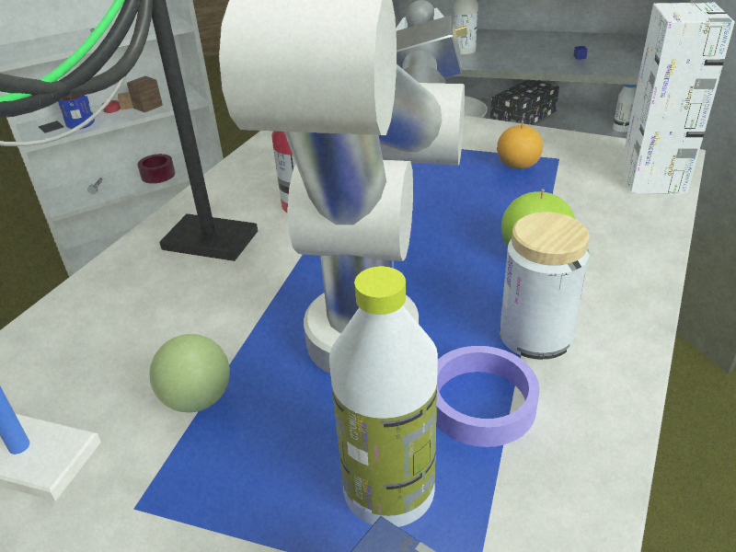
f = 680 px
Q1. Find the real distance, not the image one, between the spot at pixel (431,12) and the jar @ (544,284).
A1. 49 centimeters

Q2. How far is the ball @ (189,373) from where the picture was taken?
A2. 55 centimeters

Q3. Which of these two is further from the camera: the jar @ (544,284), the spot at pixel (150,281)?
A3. the spot at pixel (150,281)

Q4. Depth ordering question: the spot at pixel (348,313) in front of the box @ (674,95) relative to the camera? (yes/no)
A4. yes

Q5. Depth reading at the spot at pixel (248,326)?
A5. 68 centimeters

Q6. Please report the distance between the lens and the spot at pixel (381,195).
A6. 52 centimeters

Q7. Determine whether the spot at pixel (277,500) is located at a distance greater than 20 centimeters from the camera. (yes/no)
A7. yes

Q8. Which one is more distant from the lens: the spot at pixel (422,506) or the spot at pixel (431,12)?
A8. the spot at pixel (431,12)

